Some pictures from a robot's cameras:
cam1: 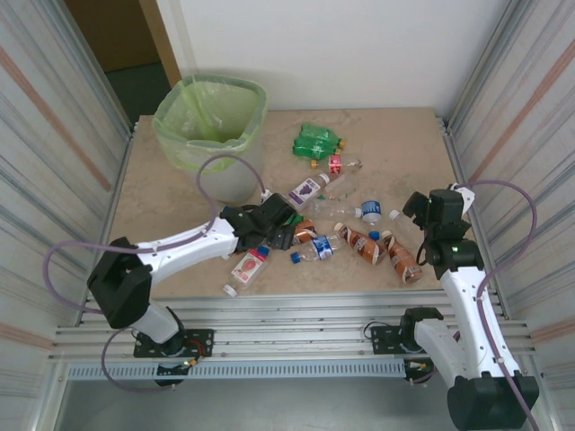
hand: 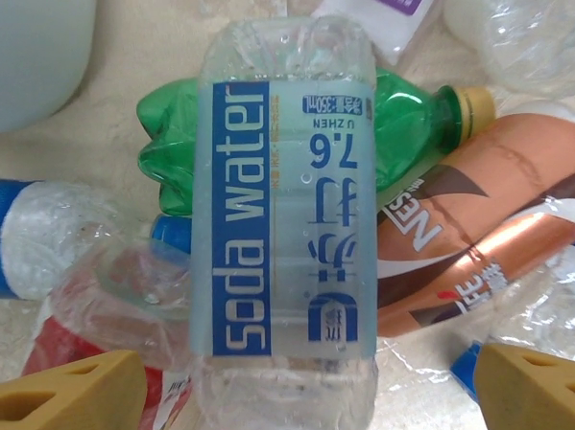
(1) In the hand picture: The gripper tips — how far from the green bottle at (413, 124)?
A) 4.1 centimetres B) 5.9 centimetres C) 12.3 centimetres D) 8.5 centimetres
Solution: C
